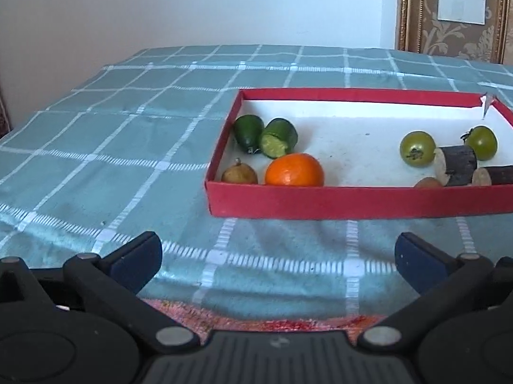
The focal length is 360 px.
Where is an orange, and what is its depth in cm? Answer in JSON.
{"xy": [297, 168], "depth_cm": 25.0}
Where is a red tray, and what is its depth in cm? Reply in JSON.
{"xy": [379, 177], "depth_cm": 30.5}
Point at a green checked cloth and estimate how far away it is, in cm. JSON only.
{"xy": [110, 164], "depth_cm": 33.2}
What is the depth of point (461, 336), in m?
0.055
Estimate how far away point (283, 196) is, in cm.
24.8
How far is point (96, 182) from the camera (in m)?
0.305
